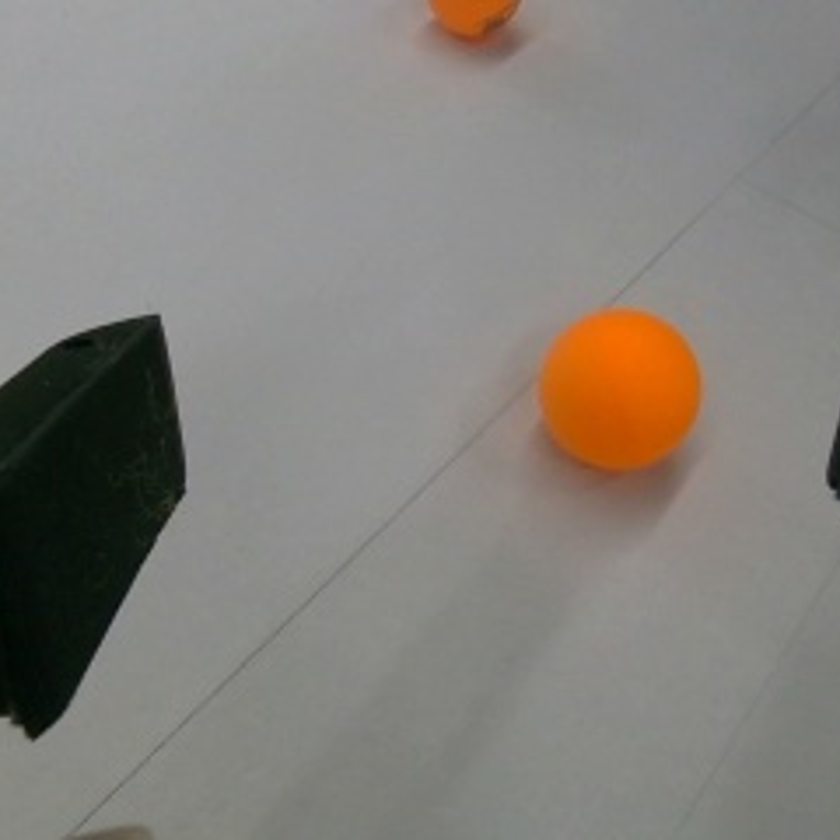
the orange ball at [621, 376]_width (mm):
38
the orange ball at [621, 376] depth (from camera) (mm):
176
